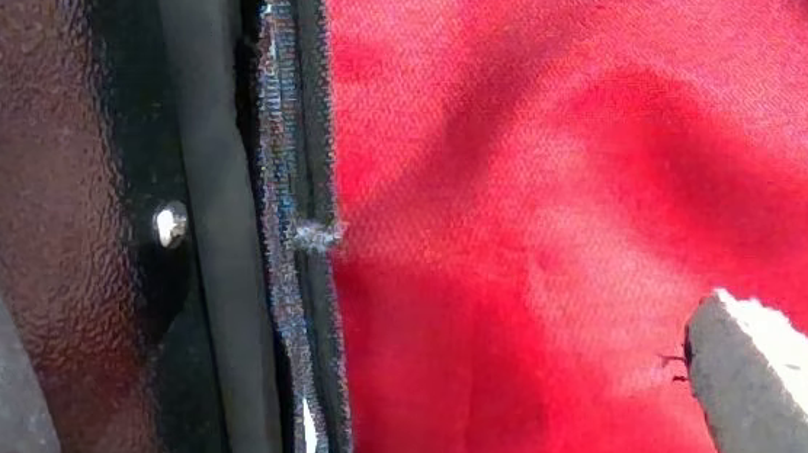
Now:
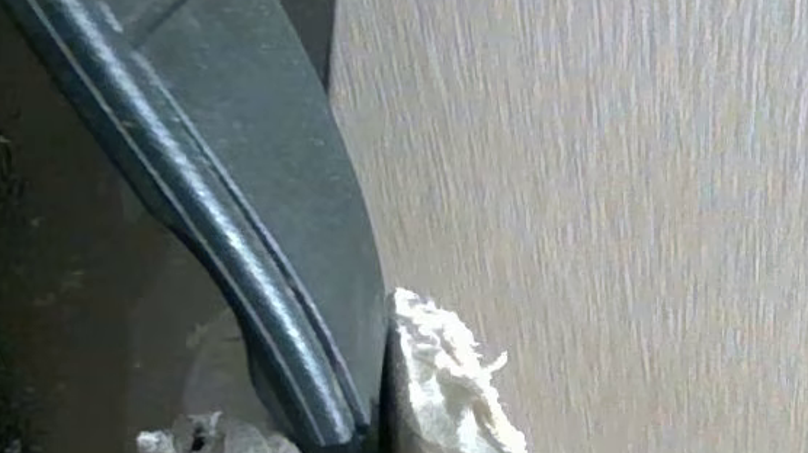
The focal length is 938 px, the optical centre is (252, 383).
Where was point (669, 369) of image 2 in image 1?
out of view
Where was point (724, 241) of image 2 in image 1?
out of view
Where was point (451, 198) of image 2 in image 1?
out of view
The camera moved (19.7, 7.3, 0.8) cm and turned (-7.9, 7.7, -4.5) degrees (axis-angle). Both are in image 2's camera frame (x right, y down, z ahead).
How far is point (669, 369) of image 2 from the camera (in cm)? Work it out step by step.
Match in image 1: out of view, so can't triangulate
Depth by eye ~ 23.7 cm
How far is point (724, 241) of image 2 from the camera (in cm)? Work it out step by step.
Match in image 1: out of view, so can't triangulate
Depth by eye ~ 20.6 cm
